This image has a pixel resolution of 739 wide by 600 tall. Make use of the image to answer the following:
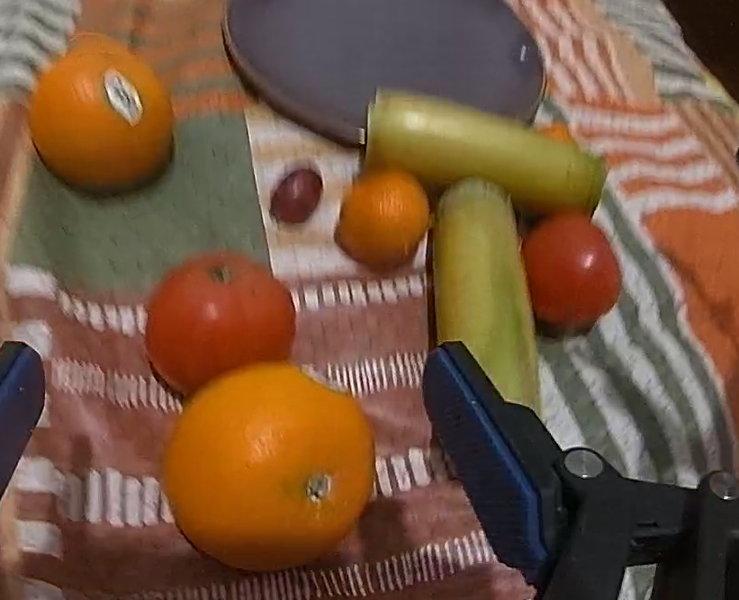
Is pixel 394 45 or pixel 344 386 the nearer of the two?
pixel 344 386

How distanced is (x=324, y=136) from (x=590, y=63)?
0.214 metres

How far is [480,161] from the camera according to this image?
221mm

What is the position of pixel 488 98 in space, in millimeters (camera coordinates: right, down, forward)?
(71, -109, 293)

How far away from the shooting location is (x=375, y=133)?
21.8 cm

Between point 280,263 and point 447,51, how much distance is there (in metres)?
0.180

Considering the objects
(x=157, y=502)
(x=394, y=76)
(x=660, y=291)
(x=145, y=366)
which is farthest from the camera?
(x=394, y=76)

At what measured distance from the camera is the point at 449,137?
219 mm

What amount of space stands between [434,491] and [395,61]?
0.753 feet

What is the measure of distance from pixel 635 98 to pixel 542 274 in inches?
8.68

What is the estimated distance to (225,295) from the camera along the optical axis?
16.8 cm

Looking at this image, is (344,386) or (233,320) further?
(344,386)

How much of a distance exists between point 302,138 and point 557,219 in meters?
0.124

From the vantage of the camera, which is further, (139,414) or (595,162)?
(595,162)

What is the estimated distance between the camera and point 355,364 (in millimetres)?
205

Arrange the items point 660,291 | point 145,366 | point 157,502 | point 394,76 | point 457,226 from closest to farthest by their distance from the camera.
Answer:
point 157,502 < point 145,366 < point 457,226 < point 660,291 < point 394,76

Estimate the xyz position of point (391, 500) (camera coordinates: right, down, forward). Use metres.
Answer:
(0.010, 0.068, 0.180)

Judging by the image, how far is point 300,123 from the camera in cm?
25.9

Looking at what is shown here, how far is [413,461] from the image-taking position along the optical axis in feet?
0.623

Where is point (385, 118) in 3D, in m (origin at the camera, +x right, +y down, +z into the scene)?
(0.008, -0.073, 0.216)

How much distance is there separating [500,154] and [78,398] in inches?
7.33

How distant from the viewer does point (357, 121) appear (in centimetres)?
25.8

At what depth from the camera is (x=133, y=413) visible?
0.173 metres
